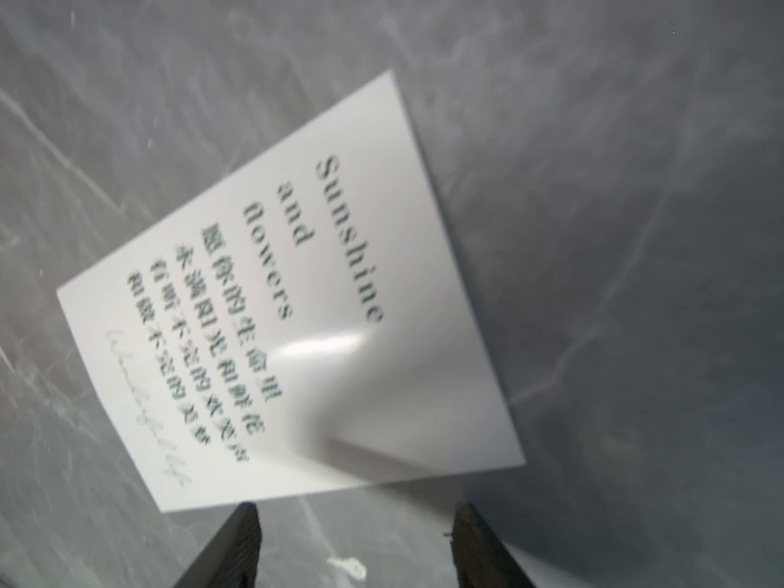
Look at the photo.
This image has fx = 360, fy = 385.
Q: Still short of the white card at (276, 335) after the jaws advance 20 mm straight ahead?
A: Yes.
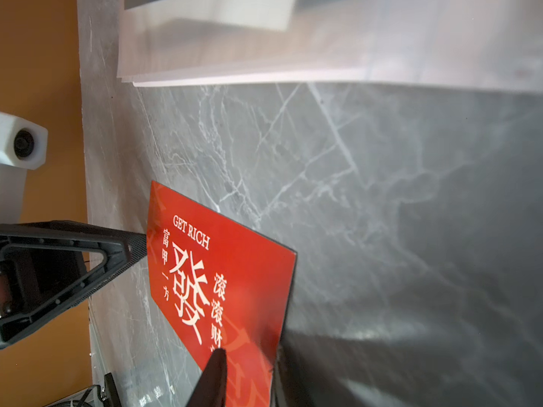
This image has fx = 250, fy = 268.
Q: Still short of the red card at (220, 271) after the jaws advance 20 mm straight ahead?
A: Yes.
